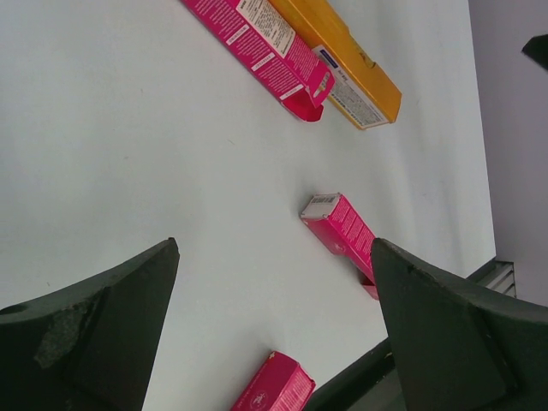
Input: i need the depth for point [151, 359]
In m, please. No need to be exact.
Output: Roughly 0.12 m
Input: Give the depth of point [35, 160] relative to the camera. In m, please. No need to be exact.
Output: Roughly 0.20 m
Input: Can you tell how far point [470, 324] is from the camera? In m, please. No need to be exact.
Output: Roughly 0.07 m
